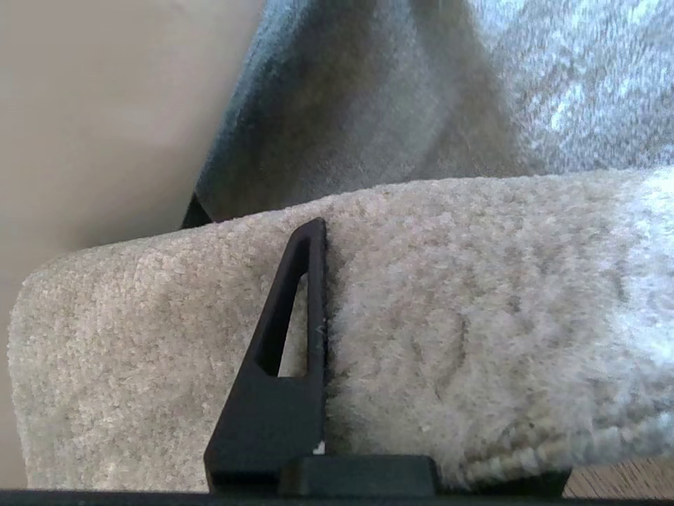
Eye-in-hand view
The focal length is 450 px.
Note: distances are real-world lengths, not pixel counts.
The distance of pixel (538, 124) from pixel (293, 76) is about 31.6 centimetres.
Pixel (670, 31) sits 24.2 centimetres from the camera.
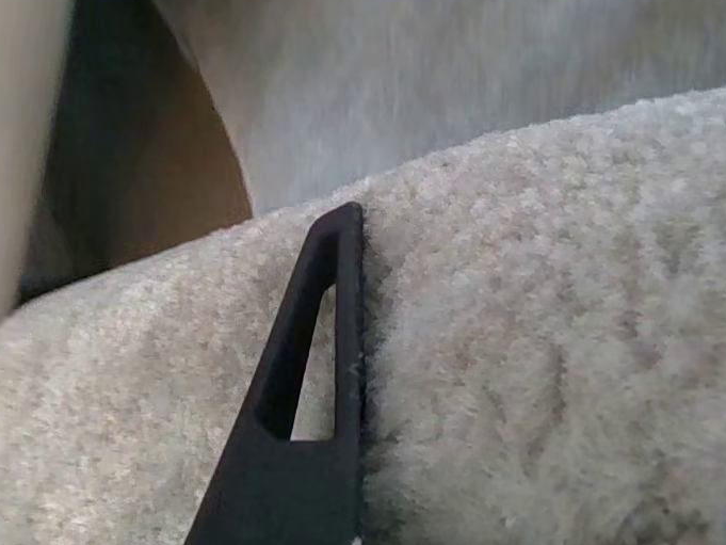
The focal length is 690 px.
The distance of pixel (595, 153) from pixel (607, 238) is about 1.9 centimetres.
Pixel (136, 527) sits 14.2 centimetres from the camera.
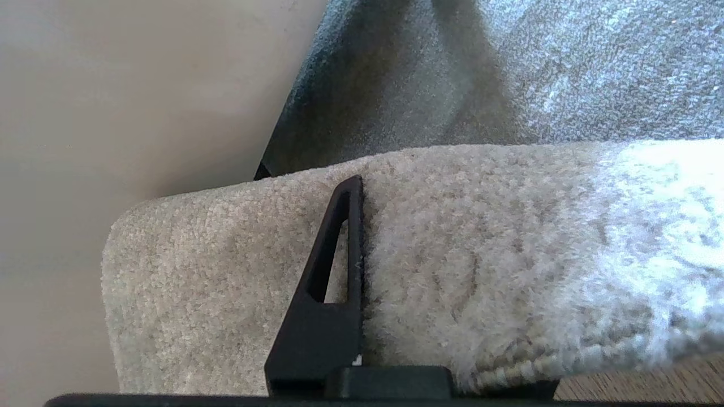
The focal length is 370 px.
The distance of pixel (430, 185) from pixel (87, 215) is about 26.7 centimetres.
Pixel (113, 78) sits 20.2 centimetres from the camera.
